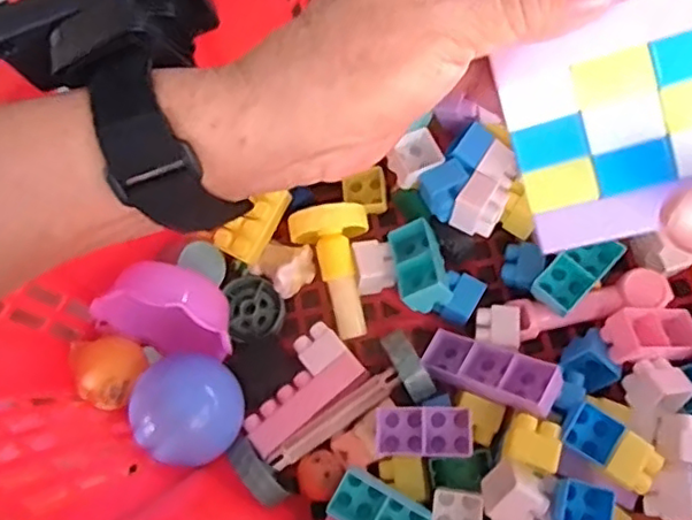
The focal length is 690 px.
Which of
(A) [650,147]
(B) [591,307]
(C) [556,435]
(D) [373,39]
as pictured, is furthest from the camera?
(B) [591,307]

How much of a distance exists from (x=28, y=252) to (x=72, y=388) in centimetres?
15.9

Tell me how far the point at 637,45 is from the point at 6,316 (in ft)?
0.978

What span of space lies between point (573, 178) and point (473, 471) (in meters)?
0.184

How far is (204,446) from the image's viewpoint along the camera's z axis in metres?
0.352

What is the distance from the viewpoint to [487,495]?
33.8cm

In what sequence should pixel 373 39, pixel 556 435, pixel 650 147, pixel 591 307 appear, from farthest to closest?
1. pixel 591 307
2. pixel 556 435
3. pixel 650 147
4. pixel 373 39

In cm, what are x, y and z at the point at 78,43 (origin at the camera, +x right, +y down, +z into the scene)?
(-8.3, -6.7, 21.4)

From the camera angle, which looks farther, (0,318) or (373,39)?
(0,318)

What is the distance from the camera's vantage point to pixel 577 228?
23.8cm

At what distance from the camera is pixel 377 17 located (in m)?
0.200

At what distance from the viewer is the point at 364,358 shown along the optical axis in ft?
1.284

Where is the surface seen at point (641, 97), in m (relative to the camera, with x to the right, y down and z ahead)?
(0.094, -0.052, 0.219)

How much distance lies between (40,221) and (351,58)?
0.353 ft

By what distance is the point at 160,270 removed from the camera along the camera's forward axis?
1.173 ft

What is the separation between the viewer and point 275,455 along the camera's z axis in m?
0.360

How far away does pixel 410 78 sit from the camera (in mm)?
204

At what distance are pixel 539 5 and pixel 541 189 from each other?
0.061m

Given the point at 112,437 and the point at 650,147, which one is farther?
the point at 112,437

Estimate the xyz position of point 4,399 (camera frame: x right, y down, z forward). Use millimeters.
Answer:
(-155, 63, 312)

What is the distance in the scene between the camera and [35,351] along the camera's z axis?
349 millimetres

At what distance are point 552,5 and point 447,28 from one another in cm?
3.4

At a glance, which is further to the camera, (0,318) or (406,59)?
(0,318)
